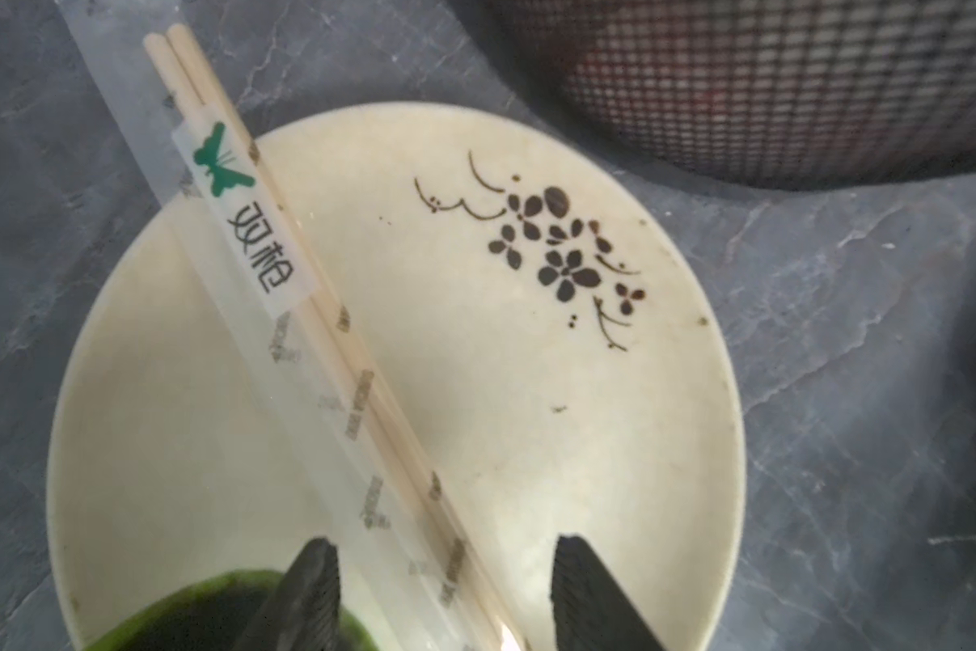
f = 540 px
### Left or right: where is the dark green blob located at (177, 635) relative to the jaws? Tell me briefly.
Left, as far as I can tell.

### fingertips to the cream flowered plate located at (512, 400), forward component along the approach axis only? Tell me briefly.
Approx. 43 millimetres.

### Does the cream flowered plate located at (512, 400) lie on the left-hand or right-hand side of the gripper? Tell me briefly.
Right, I think.

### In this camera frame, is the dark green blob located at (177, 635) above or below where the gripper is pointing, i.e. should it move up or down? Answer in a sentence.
It has to go down to point at the dark green blob located at (177, 635).

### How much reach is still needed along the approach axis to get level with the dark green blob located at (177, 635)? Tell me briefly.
7 millimetres from the fingertips.

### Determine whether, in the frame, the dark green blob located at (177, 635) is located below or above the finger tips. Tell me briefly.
In the frame, the dark green blob located at (177, 635) is below the finger tips.

